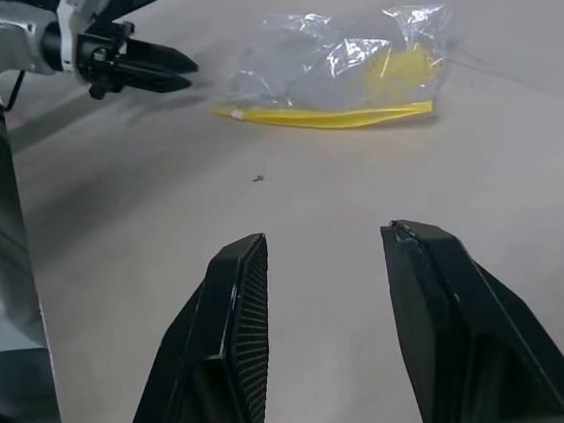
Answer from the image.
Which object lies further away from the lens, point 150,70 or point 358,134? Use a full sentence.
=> Of point 150,70 and point 358,134, the one sitting further away is point 150,70.
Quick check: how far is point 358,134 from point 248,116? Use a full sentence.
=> A string stretched from point 358,134 to point 248,116 would measure 10.2 centimeters.
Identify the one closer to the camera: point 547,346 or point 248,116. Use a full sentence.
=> Of point 547,346 and point 248,116, nearest the camera position is point 547,346.
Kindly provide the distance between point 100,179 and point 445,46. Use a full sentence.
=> The vector from point 100,179 to point 445,46 has a length of 32.5 centimeters.
